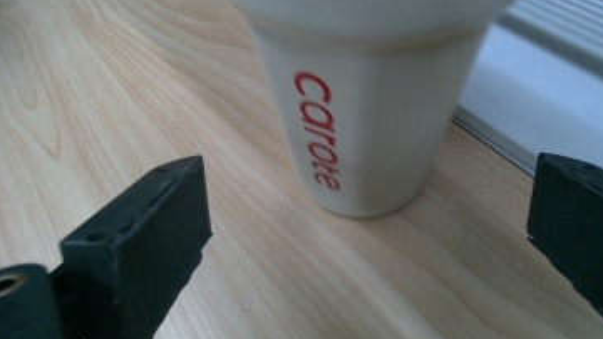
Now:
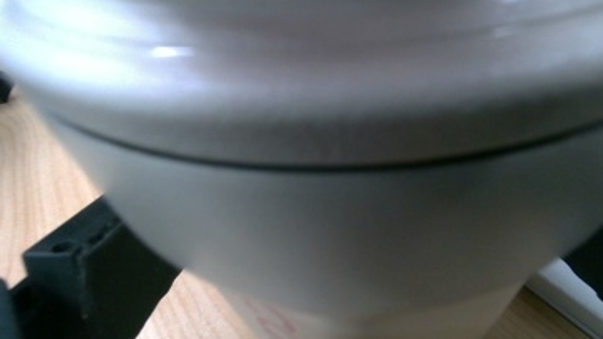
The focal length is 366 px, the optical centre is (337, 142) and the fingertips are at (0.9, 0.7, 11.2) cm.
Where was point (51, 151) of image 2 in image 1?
[65, 42]
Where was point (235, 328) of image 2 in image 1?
[268, 153]
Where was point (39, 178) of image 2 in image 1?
[62, 66]
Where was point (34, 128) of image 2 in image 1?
[41, 22]
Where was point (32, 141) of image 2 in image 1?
[44, 34]
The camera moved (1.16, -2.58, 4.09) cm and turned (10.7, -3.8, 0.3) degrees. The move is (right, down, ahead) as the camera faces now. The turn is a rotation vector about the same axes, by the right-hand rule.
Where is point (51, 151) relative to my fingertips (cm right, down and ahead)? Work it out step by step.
Match in image 1: (65, 42)
Lens distortion: small
With the camera's turn undone = (65, 42) rotated by (-10.7, 3.8, -0.3) degrees = (108, 117)
Disparity in x = 108 - 51 = 57 px
Pixels from centre = 108 - 337 = -229 px
Depth = (focal length * move right - pixels from centre * move ahead) / disparity = (366 * 1.16 - (-229) * 4.09) / 57 = (424.56 - (-936.61)) / 57 = 1361.17 / 57 = 23.9 cm
Right of the camera ≈ -19.0 cm
Down from the camera ≈ 0.6 cm
Offset = (right, down, depth) - fingertips = (-19.0, 0.6, 23.9) - (0.9, 0.7, 11.2) = (-19.9, -0.1, 12.7) cm
Between the fingers? no
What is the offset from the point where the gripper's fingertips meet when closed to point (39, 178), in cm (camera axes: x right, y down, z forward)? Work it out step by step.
Match in image 1: (62, 66)
Lens distortion: small
With the camera's turn undone = (62, 66) rotated by (-10.7, 3.8, -0.3) degrees = (103, 139)
Disparity in x = 103 - 39 = 64 px
Pixels from centre = 103 - 337 = -234 px
Depth = (focal length * move right - pixels from centre * move ahead) / disparity = (366 * 1.16 - (-234) * 4.09) / 64 = (424.56 - (-957.06)) / 64 = 1381.62 / 64 = 21.6 cm
Right of the camera ≈ -17.8 cm
Down from the camera ≈ 2.2 cm
Offset = (right, down, depth) - fingertips = (-17.8, 2.2, 21.6) - (0.9, 0.7, 11.2) = (-18.7, 1.5, 10.4) cm
Between the fingers? no
